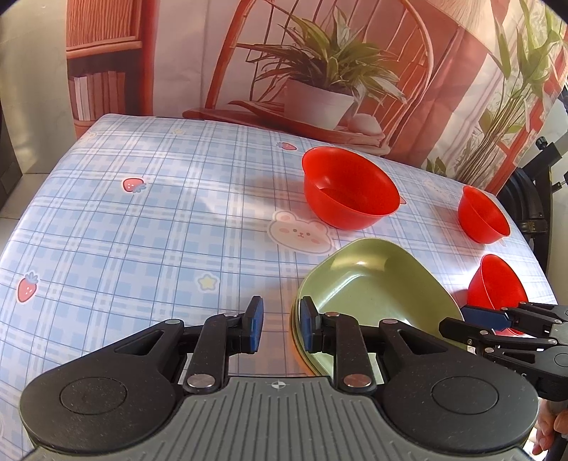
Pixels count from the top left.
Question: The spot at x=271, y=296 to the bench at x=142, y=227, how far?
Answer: 0.14 meters

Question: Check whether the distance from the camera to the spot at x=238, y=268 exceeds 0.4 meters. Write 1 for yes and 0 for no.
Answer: 0

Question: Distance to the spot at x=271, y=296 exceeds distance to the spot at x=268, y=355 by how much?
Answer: 0.03 meters

